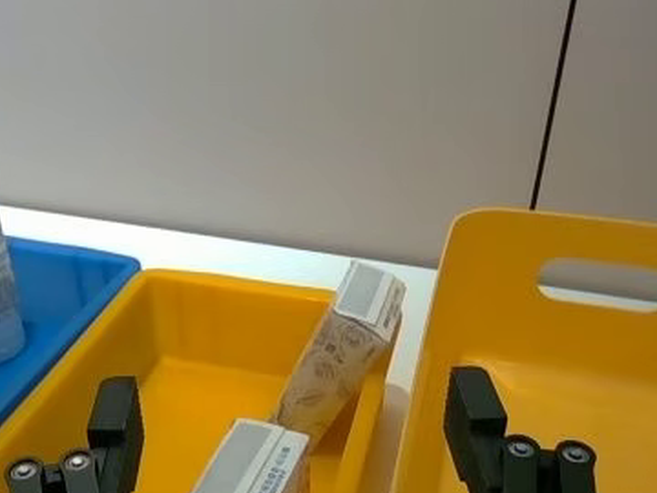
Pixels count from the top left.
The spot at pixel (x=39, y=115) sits 63.4cm from the camera.
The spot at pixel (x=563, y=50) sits 49.4cm from the camera.
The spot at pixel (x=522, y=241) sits 45.9cm from the camera.
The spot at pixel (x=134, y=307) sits 44.5cm from the camera.
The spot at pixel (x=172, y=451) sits 41.4cm from the camera.
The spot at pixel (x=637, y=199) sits 53.1cm from the camera.
